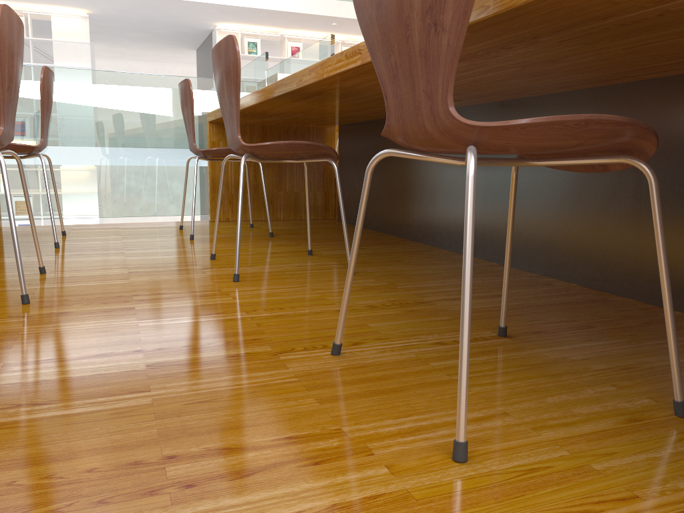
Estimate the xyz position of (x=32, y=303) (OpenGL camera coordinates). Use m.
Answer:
(-0.74, -0.11, -1.42)

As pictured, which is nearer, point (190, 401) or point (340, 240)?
point (190, 401)

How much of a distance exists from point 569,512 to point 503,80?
46.7 inches

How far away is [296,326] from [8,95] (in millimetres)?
924

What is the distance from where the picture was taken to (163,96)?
323 cm

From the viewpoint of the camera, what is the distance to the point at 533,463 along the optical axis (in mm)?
688

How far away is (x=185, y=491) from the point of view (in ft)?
2.04

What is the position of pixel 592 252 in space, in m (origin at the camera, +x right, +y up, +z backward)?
(0.70, 0.01, -1.67)

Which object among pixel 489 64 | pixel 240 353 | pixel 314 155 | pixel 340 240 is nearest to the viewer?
pixel 240 353

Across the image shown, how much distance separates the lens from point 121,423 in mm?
780

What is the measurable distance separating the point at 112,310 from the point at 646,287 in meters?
1.31

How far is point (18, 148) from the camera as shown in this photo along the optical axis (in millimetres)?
2244

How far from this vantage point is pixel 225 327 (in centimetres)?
123

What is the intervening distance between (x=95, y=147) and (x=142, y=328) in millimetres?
2210

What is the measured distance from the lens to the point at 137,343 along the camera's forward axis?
1.12 metres

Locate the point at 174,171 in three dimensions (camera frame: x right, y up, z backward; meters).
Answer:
(-0.94, 0.48, -3.31)

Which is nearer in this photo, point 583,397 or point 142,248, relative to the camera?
point 583,397

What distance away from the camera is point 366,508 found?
59 centimetres

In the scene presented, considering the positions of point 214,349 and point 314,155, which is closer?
point 214,349

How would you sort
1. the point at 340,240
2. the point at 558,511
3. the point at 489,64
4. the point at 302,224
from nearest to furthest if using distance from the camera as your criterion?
the point at 558,511
the point at 489,64
the point at 340,240
the point at 302,224

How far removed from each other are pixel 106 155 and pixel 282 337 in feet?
7.81

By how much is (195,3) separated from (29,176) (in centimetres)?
538

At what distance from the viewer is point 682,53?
3.72ft
